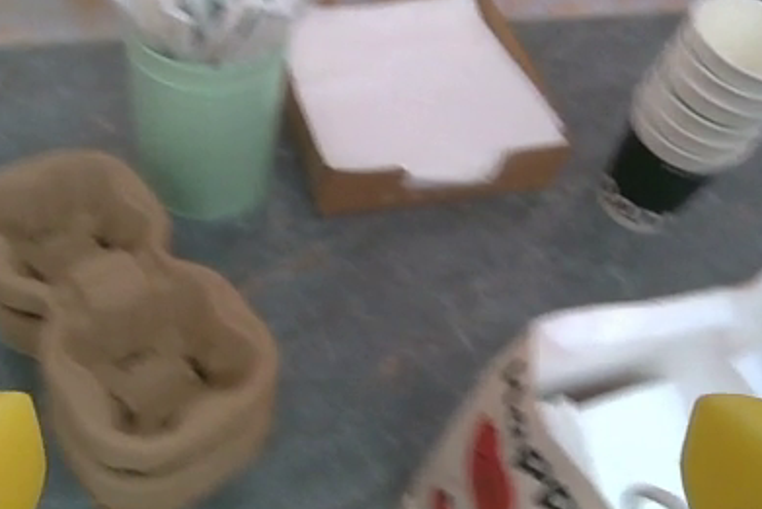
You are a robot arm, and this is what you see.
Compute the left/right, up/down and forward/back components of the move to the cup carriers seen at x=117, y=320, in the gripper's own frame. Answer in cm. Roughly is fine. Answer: 13 centimeters left / 19 centimeters down / 26 centimeters forward
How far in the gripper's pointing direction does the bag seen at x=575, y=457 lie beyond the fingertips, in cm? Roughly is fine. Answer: approx. 10 centimeters
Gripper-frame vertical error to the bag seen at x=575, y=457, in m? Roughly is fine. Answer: 0.12 meters down
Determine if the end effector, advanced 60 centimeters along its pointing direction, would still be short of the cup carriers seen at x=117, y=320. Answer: no
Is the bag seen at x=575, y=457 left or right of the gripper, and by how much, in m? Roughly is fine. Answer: 0.07 meters right
